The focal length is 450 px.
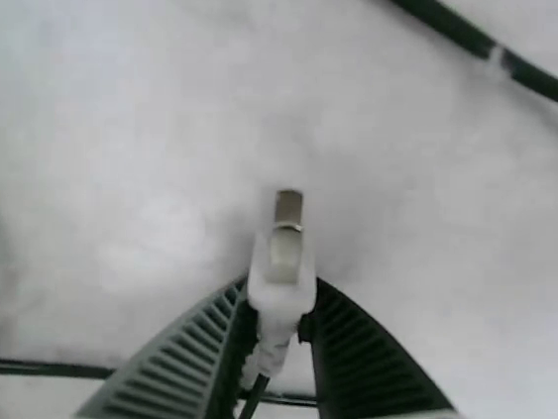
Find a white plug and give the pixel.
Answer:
[283,266]

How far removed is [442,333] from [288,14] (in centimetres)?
10.1

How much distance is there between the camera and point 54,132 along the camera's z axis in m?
0.084

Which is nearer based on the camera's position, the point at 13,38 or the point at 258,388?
the point at 13,38

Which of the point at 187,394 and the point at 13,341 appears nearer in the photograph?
the point at 187,394

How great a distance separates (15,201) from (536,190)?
11.6cm

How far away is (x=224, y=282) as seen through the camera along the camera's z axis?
4.34 inches

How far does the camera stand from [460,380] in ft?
0.489

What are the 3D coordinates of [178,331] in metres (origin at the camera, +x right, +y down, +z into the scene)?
(-0.022, 0.027, 0.100)

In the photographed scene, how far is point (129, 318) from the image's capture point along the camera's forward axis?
0.113m

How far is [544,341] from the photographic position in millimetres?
143

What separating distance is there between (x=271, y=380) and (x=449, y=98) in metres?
0.098

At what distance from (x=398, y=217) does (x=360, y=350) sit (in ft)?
0.104

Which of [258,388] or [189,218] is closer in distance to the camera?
[189,218]

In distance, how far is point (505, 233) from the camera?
0.113m

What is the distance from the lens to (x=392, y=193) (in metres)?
0.102

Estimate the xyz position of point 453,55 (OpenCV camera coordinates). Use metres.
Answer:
(0.033, -0.029, 0.085)

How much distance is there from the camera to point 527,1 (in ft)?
0.266
